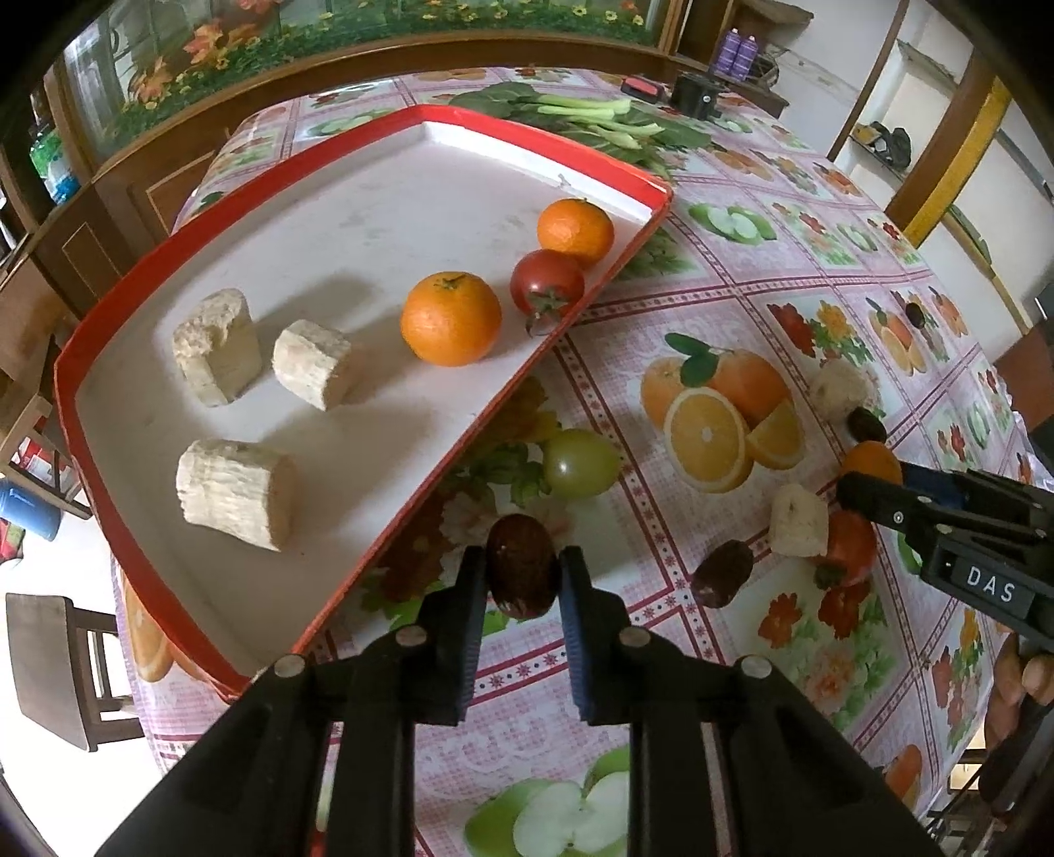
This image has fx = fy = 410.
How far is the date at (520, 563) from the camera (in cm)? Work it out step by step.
Real size ≈ 3.2 cm
Opposite edges: (509, 514), (534, 618)
Apparent size = √((534 − 509)² + (618 − 514)²) = 107 px
Depth = focal length × real size / apparent size = 410 × 3.2 / 107 = 12.3 cm
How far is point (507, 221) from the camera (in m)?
0.19
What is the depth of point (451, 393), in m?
0.14
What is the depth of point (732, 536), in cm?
13.9
